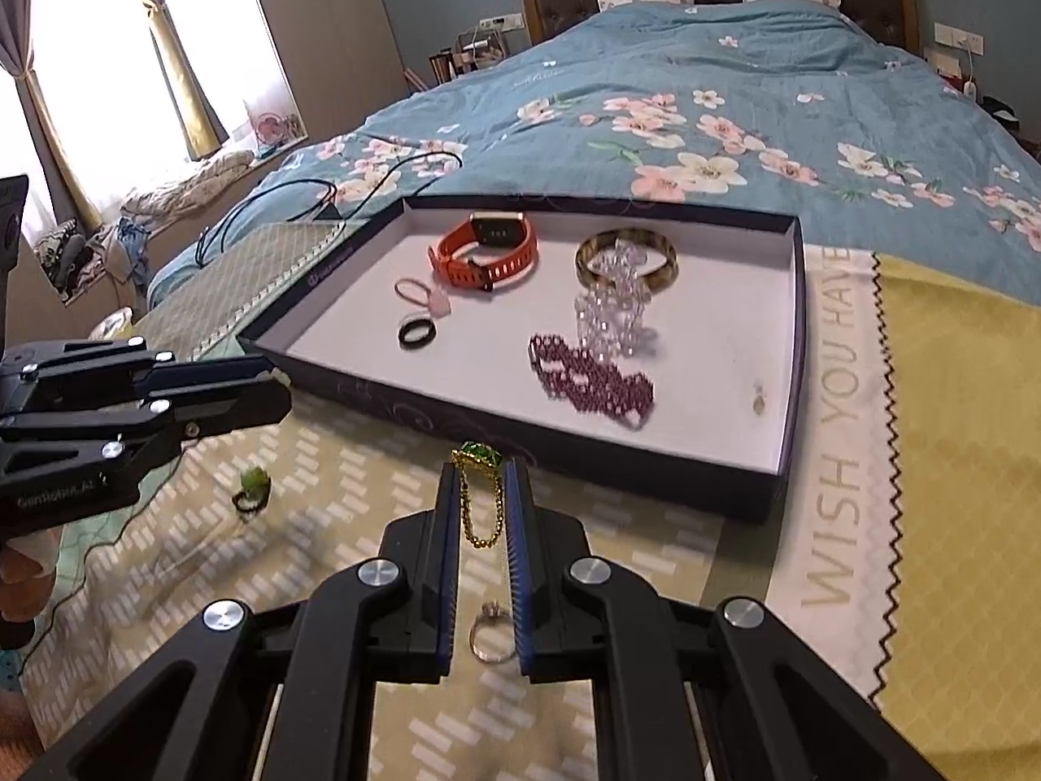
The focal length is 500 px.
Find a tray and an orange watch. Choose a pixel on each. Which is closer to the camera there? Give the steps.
Tray: pixel (730, 322), depth: about 23.7 cm
Orange watch: pixel (482, 230), depth: about 34.2 cm
Depths: 23.7 < 34.2
Closer to the camera: tray
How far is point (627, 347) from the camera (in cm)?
24.0
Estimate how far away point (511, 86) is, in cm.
107.3
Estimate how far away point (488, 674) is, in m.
0.142
